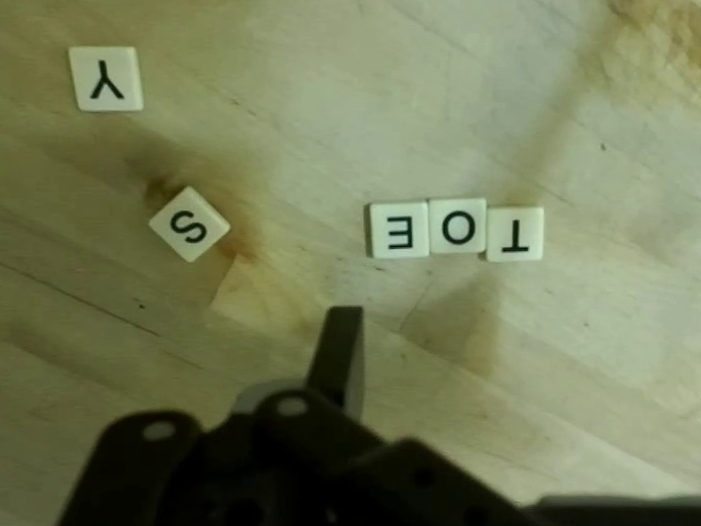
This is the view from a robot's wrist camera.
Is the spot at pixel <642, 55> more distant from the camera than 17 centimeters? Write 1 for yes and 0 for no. 1
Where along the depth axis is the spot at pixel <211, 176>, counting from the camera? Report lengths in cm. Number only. 24.0
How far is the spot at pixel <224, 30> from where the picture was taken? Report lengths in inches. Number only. 8.7
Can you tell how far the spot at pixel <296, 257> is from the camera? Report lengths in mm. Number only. 249
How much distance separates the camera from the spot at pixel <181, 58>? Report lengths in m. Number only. 0.226
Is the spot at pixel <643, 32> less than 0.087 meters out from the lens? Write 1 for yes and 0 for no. 0
